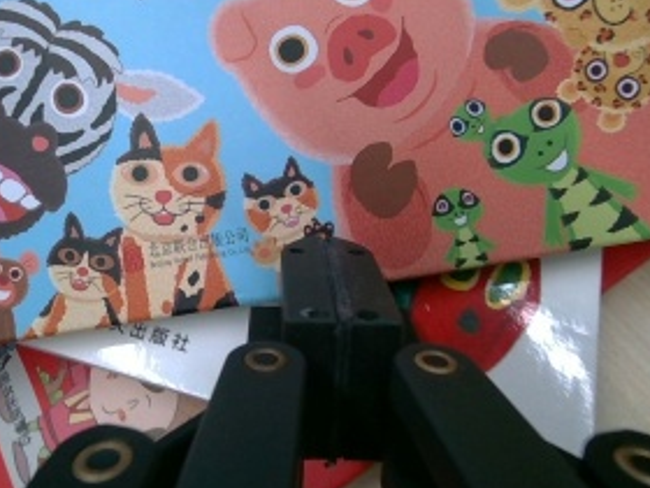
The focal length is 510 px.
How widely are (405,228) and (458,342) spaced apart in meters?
0.026

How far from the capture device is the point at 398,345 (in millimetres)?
71

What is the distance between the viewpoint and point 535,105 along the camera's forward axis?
11.2 cm

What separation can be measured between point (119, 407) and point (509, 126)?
0.362 feet

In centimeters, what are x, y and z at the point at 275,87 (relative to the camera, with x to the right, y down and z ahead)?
(-1.1, -3.3, 10.6)

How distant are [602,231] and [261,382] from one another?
8.8 cm

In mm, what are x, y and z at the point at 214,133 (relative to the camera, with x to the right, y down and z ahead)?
(-24, -24, 106)

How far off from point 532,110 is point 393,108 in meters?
0.030

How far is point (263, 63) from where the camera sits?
10.5 centimetres

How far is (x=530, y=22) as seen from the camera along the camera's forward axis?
0.110 metres

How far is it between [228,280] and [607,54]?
9.2 centimetres

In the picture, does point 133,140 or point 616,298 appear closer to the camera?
point 133,140

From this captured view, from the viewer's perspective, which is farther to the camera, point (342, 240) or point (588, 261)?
point (588, 261)

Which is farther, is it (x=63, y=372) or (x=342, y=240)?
(x=63, y=372)

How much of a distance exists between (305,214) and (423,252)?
0.094 feet

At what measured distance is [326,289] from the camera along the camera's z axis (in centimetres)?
7.8

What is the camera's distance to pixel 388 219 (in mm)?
110

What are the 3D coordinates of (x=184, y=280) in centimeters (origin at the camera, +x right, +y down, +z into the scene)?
(-3.0, 0.8, 10.7)

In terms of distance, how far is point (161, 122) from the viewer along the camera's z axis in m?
0.104

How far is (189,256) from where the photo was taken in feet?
0.351

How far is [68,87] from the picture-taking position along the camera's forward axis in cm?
10.2
